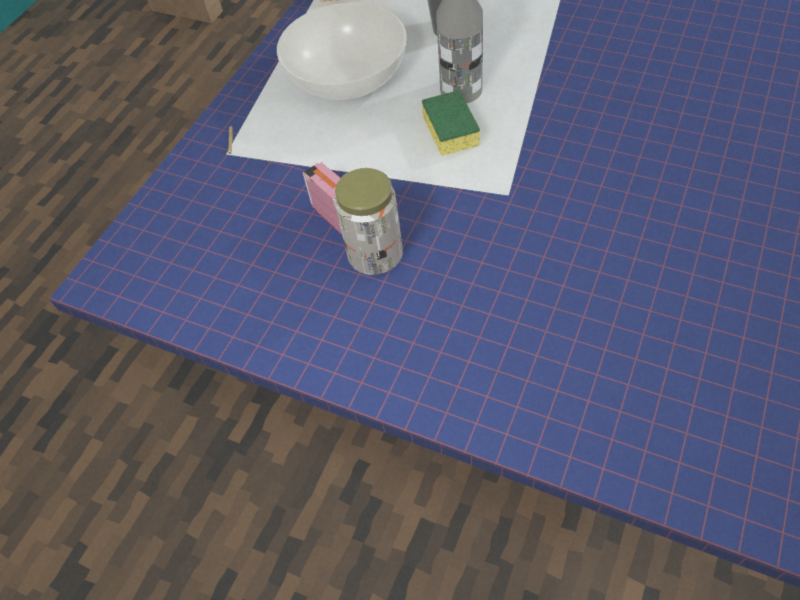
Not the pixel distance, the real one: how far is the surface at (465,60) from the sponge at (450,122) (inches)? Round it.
4in
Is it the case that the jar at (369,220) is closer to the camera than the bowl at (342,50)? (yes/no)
Yes
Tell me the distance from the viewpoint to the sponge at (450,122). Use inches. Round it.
40in
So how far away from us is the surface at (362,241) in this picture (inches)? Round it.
34in
